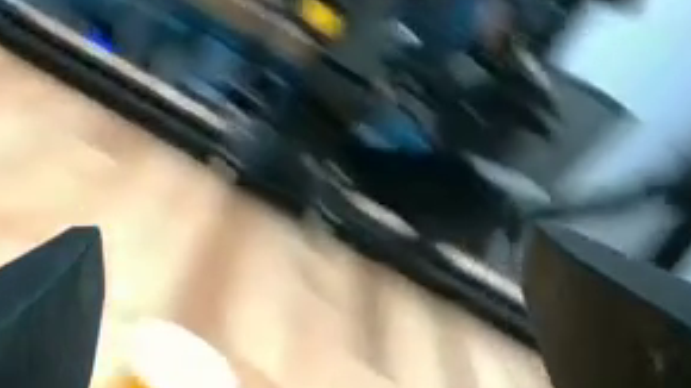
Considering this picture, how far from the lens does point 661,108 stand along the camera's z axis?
10.159 feet

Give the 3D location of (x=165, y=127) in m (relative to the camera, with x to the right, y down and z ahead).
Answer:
(-0.181, -0.067, 0.758)

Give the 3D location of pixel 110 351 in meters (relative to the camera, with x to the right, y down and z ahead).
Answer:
(-0.129, 0.086, 0.417)

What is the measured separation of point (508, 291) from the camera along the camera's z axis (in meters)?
0.86

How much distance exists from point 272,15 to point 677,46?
1.64 m

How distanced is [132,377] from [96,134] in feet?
1.34

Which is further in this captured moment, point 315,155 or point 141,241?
point 315,155

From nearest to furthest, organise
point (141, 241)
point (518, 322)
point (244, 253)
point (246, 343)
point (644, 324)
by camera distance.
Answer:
point (644, 324) → point (246, 343) → point (141, 241) → point (244, 253) → point (518, 322)

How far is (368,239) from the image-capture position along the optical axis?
0.79 meters

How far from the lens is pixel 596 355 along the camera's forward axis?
0.304ft

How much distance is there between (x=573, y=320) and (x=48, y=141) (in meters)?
0.57

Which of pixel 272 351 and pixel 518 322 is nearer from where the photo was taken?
pixel 272 351

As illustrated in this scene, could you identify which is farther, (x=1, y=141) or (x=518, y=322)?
(x=518, y=322)

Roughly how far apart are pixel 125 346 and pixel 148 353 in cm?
11.8

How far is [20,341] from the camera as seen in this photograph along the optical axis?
76mm

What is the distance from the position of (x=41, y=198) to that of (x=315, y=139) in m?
0.31

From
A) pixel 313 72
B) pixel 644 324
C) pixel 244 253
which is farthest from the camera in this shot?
pixel 313 72

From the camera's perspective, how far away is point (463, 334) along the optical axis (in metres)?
0.75

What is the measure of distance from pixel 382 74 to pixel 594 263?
65.0 centimetres

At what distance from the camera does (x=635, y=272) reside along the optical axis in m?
0.09

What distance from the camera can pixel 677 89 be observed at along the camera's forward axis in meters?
3.08

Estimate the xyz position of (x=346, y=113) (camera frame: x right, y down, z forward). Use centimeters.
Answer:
(-0.1, -7.8, 73.6)

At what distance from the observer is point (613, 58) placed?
3.10 m
